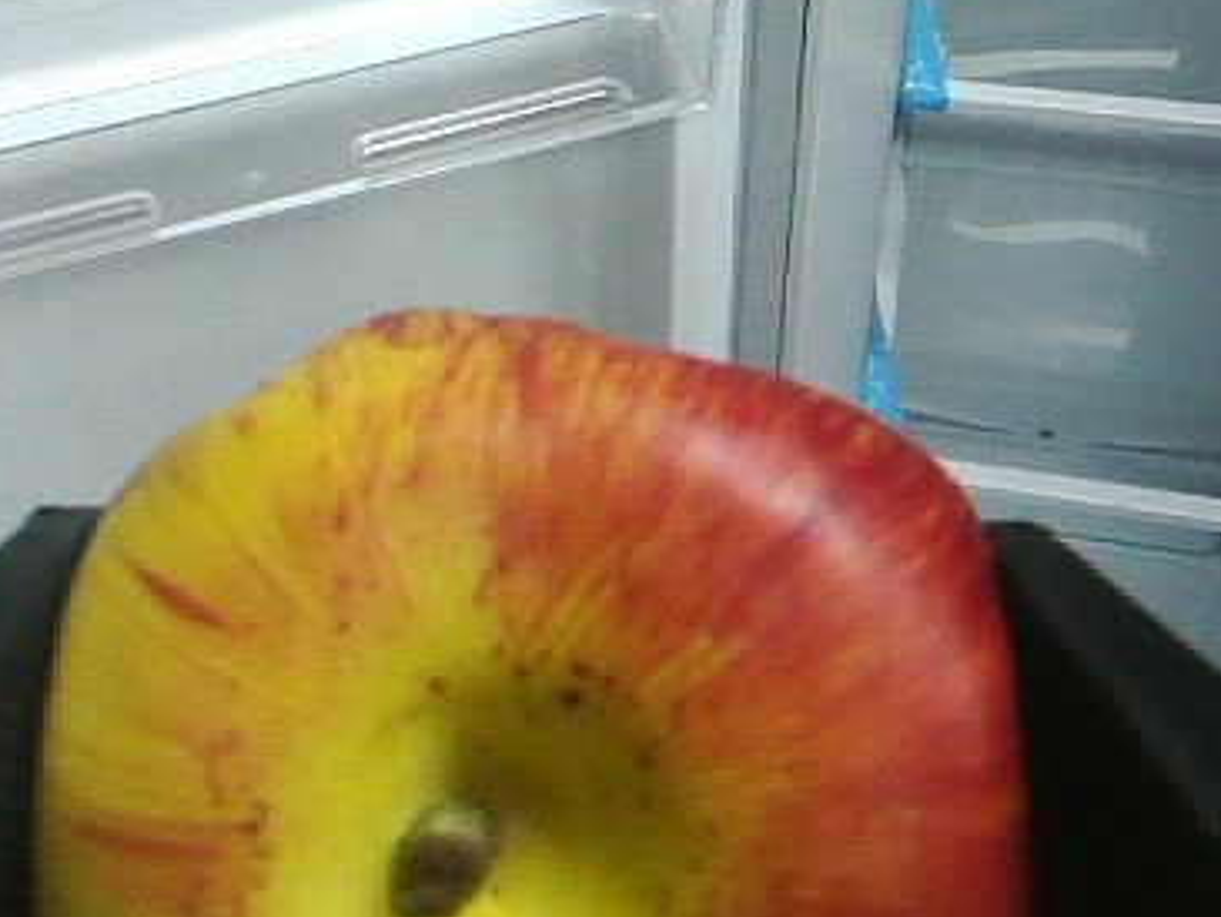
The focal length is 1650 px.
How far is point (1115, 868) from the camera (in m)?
0.08
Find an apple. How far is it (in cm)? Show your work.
Location: (533, 694)
Edge pixels: (51, 694), (1011, 694)
Apparent span = 1011 − 51 = 960 px
Physical span ≈ 5.6 cm
Distance from the camera = focal length × physical span / apparent span = 1650 × 5.6 / 960 = 9.6 cm
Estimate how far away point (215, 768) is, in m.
0.08
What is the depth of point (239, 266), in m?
0.54
